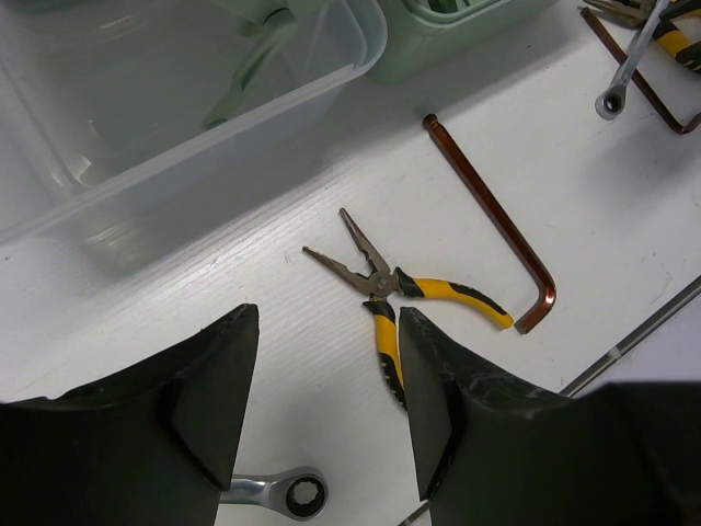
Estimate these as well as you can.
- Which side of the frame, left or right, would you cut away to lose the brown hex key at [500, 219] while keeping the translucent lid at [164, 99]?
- right
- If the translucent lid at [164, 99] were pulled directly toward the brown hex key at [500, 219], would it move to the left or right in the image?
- right
